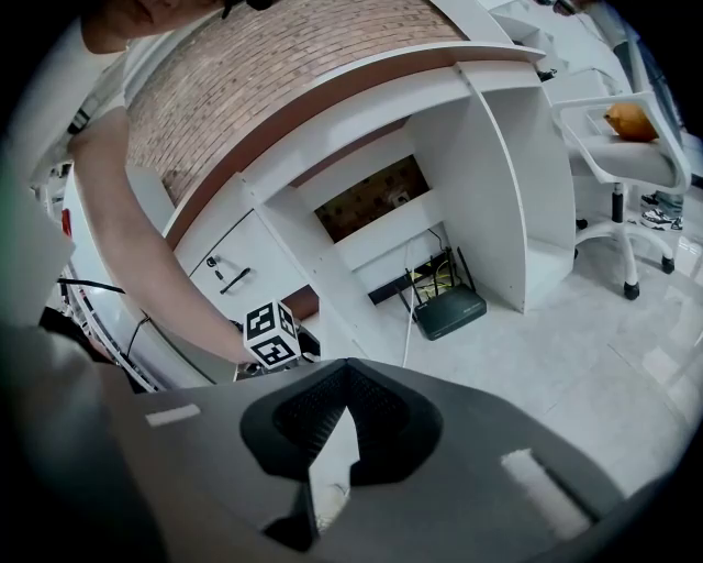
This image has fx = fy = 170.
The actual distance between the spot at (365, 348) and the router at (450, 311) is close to 381 millimeters.
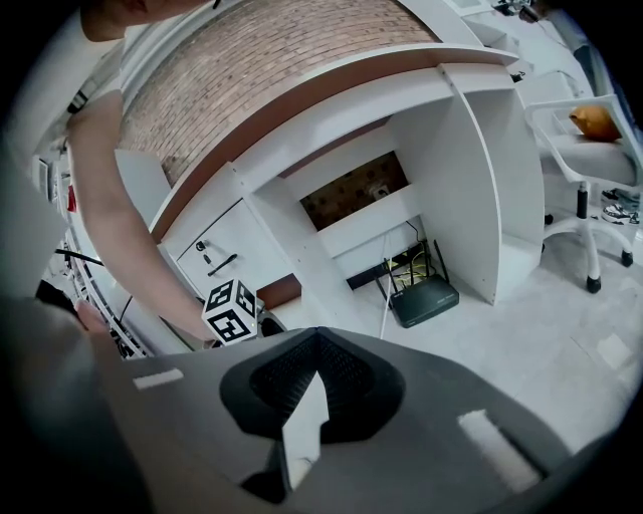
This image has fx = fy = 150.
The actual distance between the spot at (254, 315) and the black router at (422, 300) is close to 610 millimeters.
